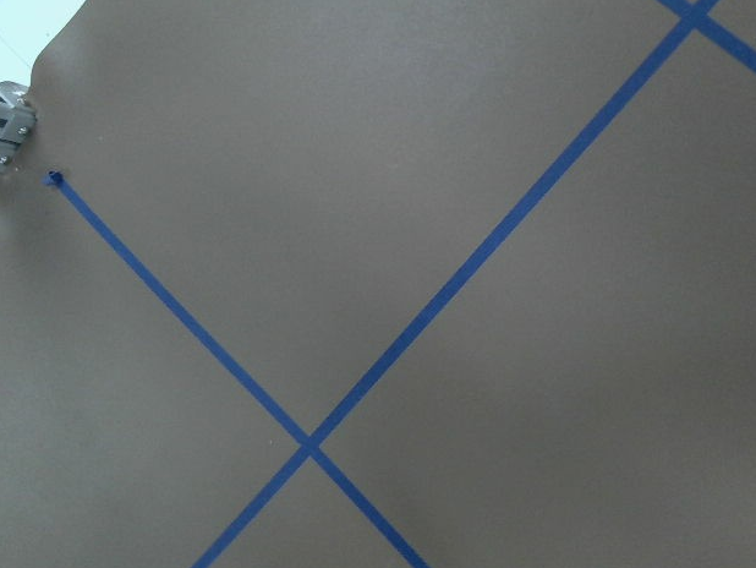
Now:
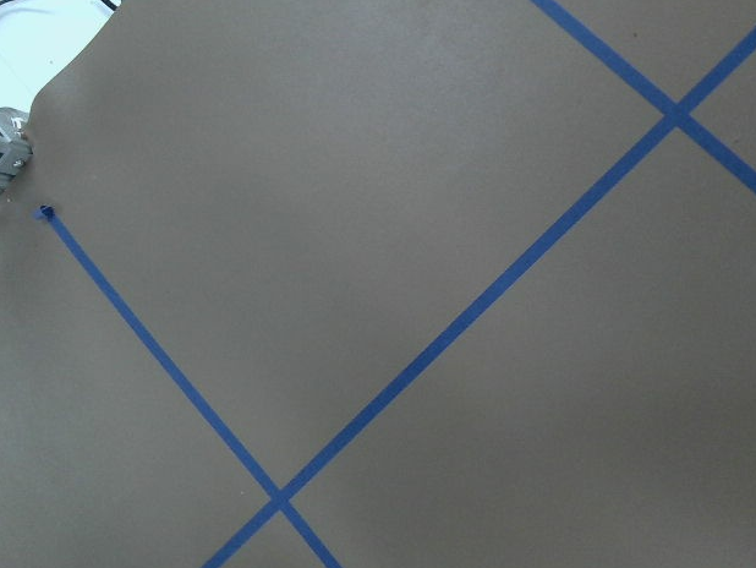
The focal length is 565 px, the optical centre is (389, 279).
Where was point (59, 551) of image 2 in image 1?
[93, 514]
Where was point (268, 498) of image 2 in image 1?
[298, 445]
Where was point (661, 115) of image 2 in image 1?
[677, 19]
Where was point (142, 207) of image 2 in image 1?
[150, 164]
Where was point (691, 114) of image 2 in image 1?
[709, 14]
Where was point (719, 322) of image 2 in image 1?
[750, 228]
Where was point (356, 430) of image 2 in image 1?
[381, 370]
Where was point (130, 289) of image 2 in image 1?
[144, 248]
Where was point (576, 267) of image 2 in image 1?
[598, 184]
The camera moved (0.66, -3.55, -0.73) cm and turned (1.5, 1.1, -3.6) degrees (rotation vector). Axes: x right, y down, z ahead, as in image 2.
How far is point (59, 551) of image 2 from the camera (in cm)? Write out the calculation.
Same point in image 1: (93, 514)
Lens distortion: small
With the camera's turn undone = (93, 514) rotated by (-1.5, -1.1, 3.6) degrees = (61, 514)
Disparity in y = 514 − 551 = -37 px
Pixels from centre = 514 − 279 = 235 px
Depth = (focal length × move down − pixels from centre × move ahead) ÷ disparity = (565 × (-3.55) − 235 × (-0.73)) ÷ (-37) = (-2005.75 − (-171.55)) ÷ (-37) = -1834.2 ÷ (-37) = 49.6 cm
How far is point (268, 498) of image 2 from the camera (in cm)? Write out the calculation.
Same point in image 1: (298, 445)
Lens distortion: small
With the camera's turn undone = (298, 445) rotated by (-1.5, -1.1, 3.6) degrees = (275, 455)
Disparity in y = 455 − 498 = -43 px
Pixels from centre = 455 − 279 = 176 px
Depth = (focal length × move down − pixels from centre × move ahead) ÷ disparity = (565 × (-3.55) − 176 × (-0.73)) ÷ (-43) = (-2005.75 − (-128.48)) ÷ (-43) = -1877.27 ÷ (-43) = 43.7 cm
